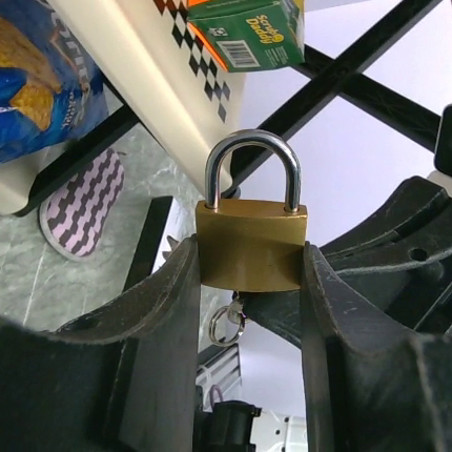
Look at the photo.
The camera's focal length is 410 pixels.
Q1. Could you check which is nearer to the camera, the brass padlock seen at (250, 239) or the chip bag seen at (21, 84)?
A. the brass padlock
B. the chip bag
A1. A

